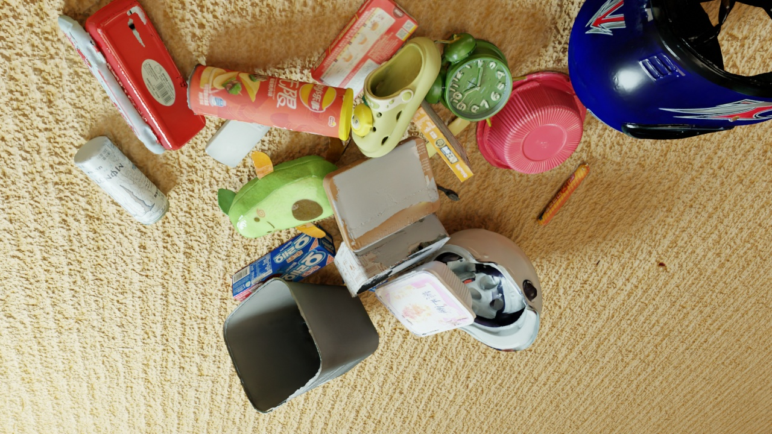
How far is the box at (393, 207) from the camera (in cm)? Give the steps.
Opposite edges: (337, 251), (439, 205)
Actual size ≈ 18.4 cm
Apparent size = √((439 - 337)² + (251 - 205)²) = 112 px
Focal length ≈ 550 px
Distance from the camera = focal length · actual size / apparent size = 550 · 18.4 / 112 = 90.4 cm
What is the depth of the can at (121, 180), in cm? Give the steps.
Opposite edges: (83, 144), (159, 219)
Actual size ≈ 16.3 cm
Apparent size = √((159 - 83)² + (219 - 144)²) = 107 px
Distance from the camera = focal length · actual size / apparent size = 550 · 16.3 / 107 = 83.8 cm
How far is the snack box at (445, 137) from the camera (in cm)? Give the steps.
Opposite edges: (417, 109), (471, 176)
Actual size ≈ 13.4 cm
Apparent size = √((471 - 417)² + (176 - 109)²) = 86 px
Distance from the camera = focal length · actual size / apparent size = 550 · 13.4 / 86 = 85.7 cm
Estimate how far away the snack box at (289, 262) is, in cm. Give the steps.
Opposite edges: (232, 295), (332, 237)
Actual size ≈ 21.5 cm
Apparent size = √((332 - 232)² + (295 - 237)²) = 116 px
Distance from the camera = focal length · actual size / apparent size = 550 · 21.5 / 116 = 101.9 cm
